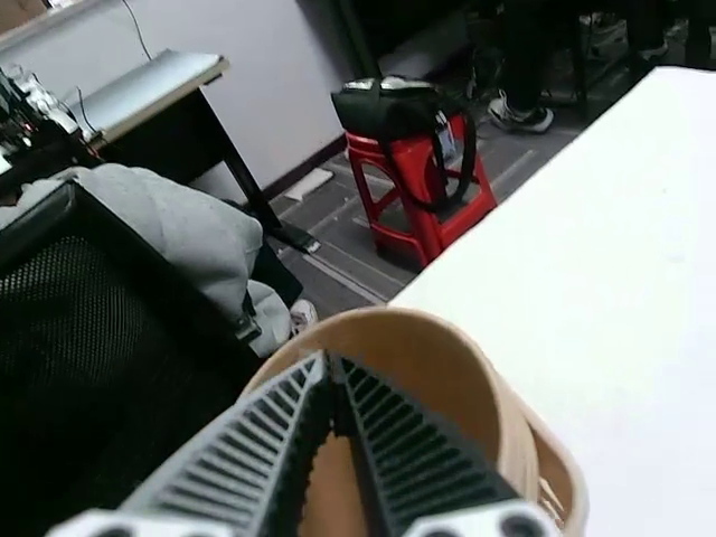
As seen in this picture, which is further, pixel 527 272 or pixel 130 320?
pixel 130 320

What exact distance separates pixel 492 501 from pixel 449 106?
130.6 cm

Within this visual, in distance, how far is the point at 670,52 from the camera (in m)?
1.636

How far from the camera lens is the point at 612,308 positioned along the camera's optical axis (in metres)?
0.330

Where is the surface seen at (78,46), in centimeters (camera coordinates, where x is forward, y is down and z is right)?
(168.4, -71.4, -88.4)

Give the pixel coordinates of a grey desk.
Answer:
(147,84)

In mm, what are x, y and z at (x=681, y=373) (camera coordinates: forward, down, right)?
(285, 62, 187)

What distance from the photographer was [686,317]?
12.14 inches

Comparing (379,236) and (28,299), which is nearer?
(28,299)

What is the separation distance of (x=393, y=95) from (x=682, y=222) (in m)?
0.992

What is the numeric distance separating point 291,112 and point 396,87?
39.47 inches

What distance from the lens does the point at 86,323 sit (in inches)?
19.44

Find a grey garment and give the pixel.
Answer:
(180, 239)

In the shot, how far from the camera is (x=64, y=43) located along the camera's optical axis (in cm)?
165.8

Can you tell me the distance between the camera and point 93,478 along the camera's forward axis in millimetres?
569

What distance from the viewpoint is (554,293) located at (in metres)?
0.353

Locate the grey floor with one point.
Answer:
[337,239]

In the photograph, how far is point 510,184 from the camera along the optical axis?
5.566ft

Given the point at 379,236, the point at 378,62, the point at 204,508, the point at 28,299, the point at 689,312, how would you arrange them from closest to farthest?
the point at 204,508 < the point at 689,312 < the point at 28,299 < the point at 379,236 < the point at 378,62

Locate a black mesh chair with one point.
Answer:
(91, 370)

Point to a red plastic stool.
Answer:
(422, 224)

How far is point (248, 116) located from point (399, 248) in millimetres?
971

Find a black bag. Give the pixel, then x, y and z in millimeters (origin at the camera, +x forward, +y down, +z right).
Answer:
[392,106], at (1220, -374, 108)
